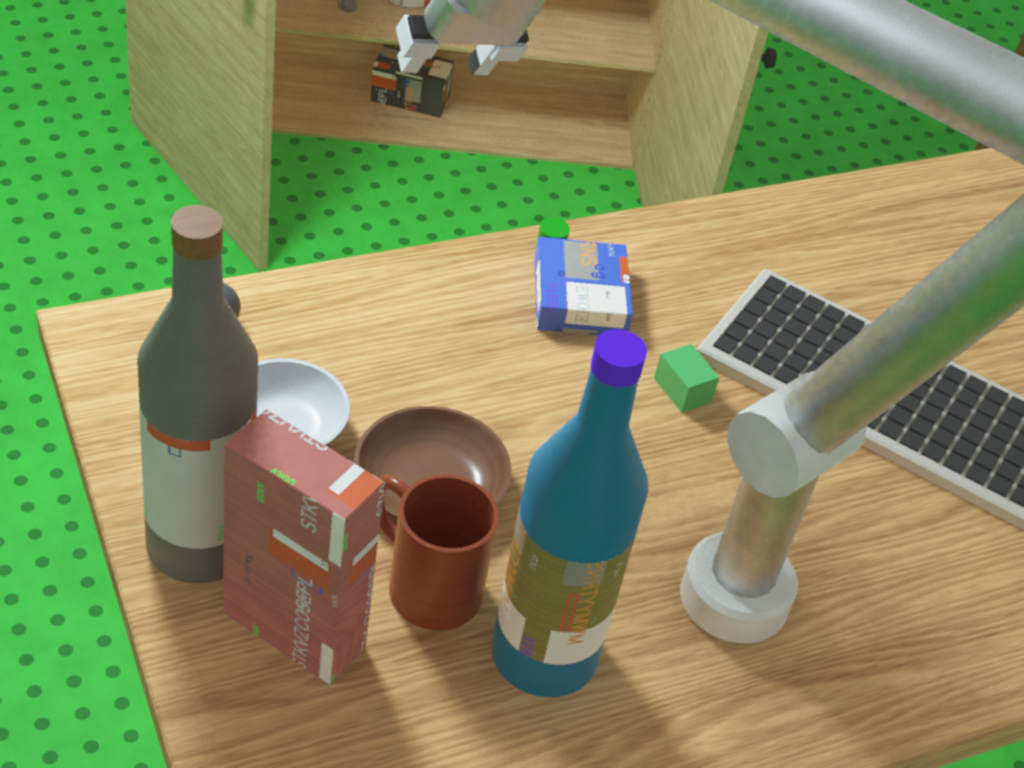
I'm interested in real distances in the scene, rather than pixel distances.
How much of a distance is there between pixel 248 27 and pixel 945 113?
58.04 inches

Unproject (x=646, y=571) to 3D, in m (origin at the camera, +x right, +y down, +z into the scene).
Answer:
(0.099, 0.138, 1.213)

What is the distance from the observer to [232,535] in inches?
42.17

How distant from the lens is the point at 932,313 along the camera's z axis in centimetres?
90.9

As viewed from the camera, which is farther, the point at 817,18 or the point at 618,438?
the point at 618,438

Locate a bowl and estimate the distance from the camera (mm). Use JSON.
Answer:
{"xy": [433, 450], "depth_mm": 1263}

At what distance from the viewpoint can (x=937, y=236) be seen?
5.032 ft

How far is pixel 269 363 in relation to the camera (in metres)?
1.276

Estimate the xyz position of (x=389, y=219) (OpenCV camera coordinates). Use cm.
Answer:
(-19.0, -25.5, 255.4)

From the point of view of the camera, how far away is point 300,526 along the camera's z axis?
1.017 meters

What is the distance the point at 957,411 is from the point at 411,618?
499mm

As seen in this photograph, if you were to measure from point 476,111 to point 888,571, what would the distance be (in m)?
1.668

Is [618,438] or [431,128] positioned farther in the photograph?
[431,128]

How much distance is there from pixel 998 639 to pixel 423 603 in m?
0.428

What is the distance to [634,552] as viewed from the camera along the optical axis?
122.4 cm

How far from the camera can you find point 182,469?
1067 millimetres

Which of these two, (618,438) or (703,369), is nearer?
(618,438)

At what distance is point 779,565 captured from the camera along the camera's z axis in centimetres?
114.6
